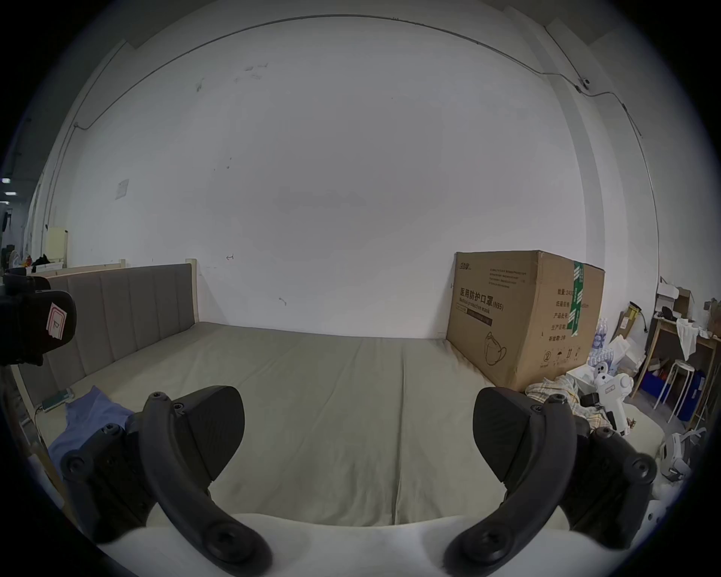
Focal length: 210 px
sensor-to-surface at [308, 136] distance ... 966 mm
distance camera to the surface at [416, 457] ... 352 mm
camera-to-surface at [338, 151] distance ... 986 mm
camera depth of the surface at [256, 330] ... 1061 mm
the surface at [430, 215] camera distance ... 1049 mm
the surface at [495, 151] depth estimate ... 975 mm
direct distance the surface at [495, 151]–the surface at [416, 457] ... 1547 mm
